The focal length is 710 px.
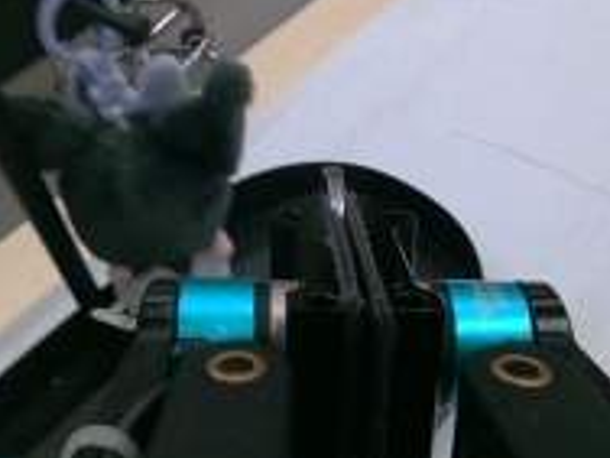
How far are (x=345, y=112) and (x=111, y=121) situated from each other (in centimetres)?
21.4

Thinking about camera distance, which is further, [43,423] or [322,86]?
[322,86]

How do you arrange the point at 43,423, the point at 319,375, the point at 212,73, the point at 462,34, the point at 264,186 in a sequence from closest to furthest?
the point at 319,375 < the point at 212,73 < the point at 43,423 < the point at 264,186 < the point at 462,34

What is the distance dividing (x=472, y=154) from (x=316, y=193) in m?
0.093

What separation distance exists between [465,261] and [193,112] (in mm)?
161

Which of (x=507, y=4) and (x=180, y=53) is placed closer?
(x=507, y=4)

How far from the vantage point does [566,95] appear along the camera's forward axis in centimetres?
42.1

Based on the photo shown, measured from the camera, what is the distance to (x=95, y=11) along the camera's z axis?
0.197 m

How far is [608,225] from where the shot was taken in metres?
0.359

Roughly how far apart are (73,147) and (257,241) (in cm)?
14.5

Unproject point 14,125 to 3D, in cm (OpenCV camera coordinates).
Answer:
(-9.6, -3.4, 22.6)

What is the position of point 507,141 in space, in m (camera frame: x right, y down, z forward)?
(0.114, -0.050, 0.404)

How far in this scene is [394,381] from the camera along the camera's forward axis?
8.2cm

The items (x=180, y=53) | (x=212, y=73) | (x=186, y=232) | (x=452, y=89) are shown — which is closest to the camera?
(x=212, y=73)

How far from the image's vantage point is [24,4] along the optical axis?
20.0 centimetres

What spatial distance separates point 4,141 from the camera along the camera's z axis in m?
0.226

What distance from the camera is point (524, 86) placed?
0.430m

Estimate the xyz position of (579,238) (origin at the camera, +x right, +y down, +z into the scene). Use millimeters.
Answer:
(135, 5, 356)

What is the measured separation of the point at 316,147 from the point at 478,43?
5.31 inches

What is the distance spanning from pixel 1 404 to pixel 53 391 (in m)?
0.025

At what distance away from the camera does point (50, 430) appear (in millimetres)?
316

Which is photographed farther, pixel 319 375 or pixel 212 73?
pixel 212 73

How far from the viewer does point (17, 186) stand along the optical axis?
243 mm
